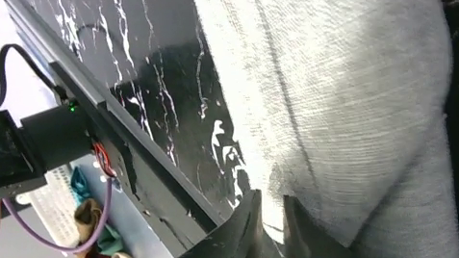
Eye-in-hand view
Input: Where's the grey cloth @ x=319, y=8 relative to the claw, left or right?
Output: right
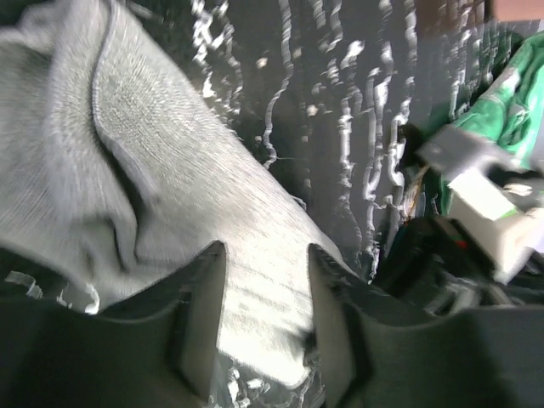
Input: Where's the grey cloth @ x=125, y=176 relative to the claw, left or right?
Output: left
